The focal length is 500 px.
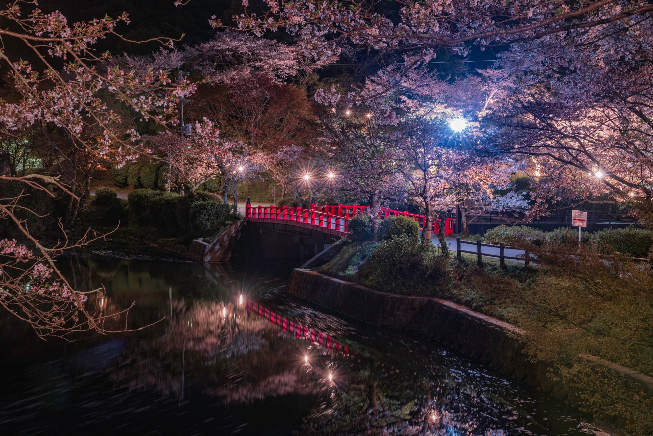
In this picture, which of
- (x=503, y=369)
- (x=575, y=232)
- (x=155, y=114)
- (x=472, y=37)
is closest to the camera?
(x=472, y=37)

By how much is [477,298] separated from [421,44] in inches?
277

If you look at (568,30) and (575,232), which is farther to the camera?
(575,232)

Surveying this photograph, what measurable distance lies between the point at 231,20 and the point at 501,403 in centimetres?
4140

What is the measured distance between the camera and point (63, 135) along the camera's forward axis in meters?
34.2

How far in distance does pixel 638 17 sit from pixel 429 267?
26.7ft

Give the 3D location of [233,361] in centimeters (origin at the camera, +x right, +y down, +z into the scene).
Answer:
(-240, 371, 1279)

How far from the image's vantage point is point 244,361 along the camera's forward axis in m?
12.8

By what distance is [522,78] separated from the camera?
14.6 metres

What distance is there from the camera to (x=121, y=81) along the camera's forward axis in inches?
212

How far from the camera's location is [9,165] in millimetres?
32562

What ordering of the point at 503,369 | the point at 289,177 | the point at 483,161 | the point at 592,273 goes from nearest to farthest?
1. the point at 592,273
2. the point at 503,369
3. the point at 483,161
4. the point at 289,177

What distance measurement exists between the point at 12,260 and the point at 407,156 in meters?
21.6

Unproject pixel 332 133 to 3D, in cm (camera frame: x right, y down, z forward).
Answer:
(25, -328, 1939)

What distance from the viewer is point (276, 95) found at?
3344 cm

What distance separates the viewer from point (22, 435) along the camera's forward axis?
8836 mm

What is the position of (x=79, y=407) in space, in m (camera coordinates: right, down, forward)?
(-4.95, 3.80, 9.97)

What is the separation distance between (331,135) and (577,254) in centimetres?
1195

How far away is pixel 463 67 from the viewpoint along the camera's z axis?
3800cm

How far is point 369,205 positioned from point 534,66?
10.5m

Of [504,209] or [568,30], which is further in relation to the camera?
[504,209]

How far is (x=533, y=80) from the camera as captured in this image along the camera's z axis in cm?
1329
